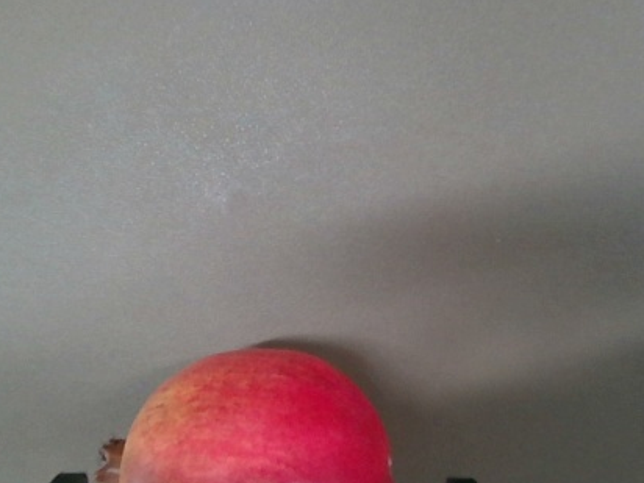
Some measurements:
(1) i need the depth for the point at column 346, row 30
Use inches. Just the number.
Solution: 7.6
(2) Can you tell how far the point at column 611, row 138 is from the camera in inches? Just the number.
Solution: 7.3
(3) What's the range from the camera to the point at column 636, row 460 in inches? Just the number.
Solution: 7.5
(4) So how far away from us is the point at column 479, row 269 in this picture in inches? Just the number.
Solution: 7.6
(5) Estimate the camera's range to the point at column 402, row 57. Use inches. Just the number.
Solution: 7.6
